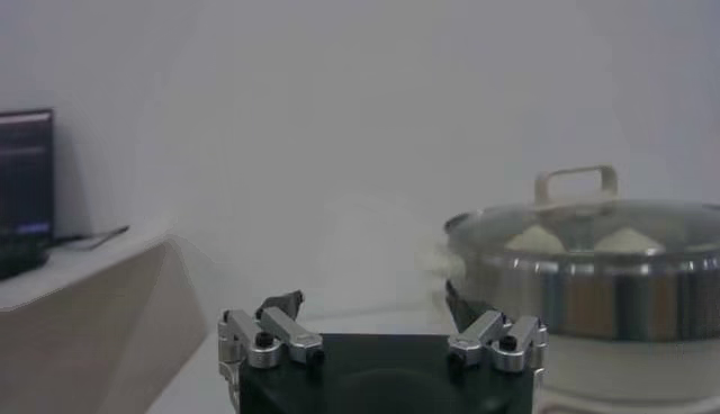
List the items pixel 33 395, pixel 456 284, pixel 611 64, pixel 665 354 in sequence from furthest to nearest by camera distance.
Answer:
1. pixel 33 395
2. pixel 611 64
3. pixel 456 284
4. pixel 665 354

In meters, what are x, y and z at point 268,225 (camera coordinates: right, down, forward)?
(-0.184, 0.033, 0.727)

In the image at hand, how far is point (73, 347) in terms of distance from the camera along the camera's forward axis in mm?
750

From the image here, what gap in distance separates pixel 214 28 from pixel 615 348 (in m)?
0.759

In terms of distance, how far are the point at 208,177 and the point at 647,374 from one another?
70.1cm

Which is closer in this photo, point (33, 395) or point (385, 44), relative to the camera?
point (385, 44)

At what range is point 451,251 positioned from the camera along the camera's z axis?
1.377ft

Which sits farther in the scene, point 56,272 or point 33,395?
point 33,395

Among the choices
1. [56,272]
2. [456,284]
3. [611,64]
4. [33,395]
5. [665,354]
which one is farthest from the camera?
[33,395]

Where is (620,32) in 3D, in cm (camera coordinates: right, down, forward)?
(47.7, -32.5, 67.5)

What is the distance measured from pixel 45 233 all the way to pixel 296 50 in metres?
0.562

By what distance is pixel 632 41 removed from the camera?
67.7 centimetres

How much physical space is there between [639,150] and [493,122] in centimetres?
28.8

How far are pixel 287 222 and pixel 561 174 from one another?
545mm

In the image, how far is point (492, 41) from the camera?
2.236 feet

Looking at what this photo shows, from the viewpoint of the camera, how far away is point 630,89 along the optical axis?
2.256 feet

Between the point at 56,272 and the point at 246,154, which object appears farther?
the point at 246,154

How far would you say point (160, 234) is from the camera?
2.293 feet

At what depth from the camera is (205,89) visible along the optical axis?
0.694 metres

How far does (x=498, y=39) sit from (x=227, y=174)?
0.570 meters

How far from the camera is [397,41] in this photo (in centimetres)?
68.3

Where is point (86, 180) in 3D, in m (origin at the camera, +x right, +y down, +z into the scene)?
(-0.538, -0.055, 0.714)

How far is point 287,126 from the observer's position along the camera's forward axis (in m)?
0.704
